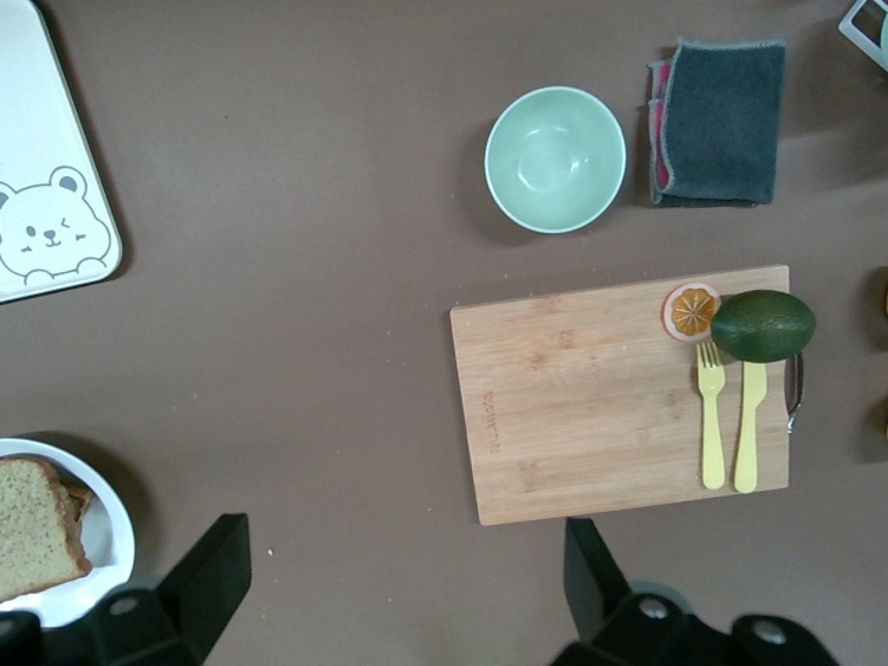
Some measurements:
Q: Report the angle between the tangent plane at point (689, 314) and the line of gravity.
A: ~87°.
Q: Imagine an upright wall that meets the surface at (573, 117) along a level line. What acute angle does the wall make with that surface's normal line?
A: ~50°.
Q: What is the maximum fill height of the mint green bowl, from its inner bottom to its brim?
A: ~39 mm.
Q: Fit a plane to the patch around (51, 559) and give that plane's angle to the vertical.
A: ~70°.
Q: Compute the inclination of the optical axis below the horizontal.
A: ~78°.
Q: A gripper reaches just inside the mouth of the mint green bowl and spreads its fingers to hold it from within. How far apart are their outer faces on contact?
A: ~110 mm.
